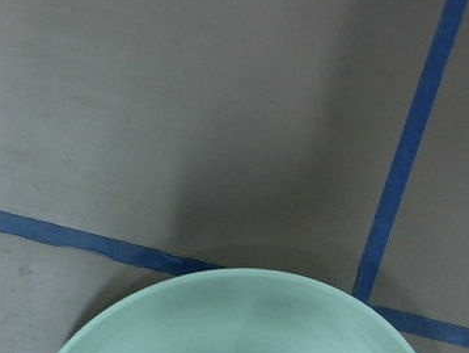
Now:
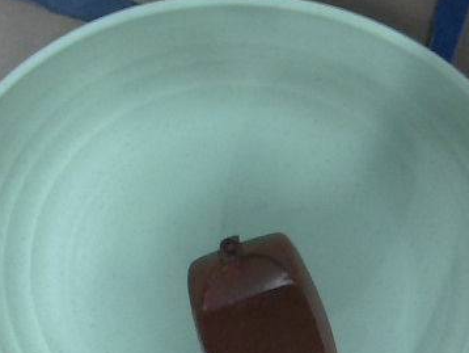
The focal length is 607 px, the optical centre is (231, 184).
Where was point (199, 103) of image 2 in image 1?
[212, 321]
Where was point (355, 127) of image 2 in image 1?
[312, 336]
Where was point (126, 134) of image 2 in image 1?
[162, 342]
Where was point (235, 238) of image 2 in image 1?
out of view
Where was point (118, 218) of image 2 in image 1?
out of view
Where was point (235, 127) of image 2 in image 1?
[234, 336]
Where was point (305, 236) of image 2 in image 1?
out of view
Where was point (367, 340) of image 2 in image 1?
out of view
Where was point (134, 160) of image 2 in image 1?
out of view
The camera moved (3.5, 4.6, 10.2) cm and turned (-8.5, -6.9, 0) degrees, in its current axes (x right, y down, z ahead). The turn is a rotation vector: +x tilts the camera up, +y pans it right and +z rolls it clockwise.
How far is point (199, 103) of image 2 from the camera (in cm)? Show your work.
In image 1: (212, 321)
Lens distortion: small
With the camera's turn undone = (212, 321) rotated by (8.5, 6.9, 0) degrees = (285, 229)
Disparity in y = 229 - 103 = 126 px
Pixels from centre = 229 - 184 = 45 px
Depth = (focal length * move down - pixels from centre * move ahead) / disparity = (607 * 4.6 - 45 * 10.2) / 126 = (2792.2 - 459) / 126 = 2333.2 / 126 = 18.5 cm
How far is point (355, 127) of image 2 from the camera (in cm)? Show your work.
In image 1: (312, 336)
Lens distortion: small
With the camera's turn undone = (312, 336) rotated by (8.5, 6.9, 0) degrees = (385, 245)
Disparity in y = 245 - 127 = 118 px
Pixels from centre = 245 - 184 = 61 px
Depth = (focal length * move down - pixels from centre * move ahead) / disparity = (607 * 4.6 - 61 * 10.2) / 118 = (2792.2 - 622.2) / 118 = 2170 / 118 = 18.4 cm
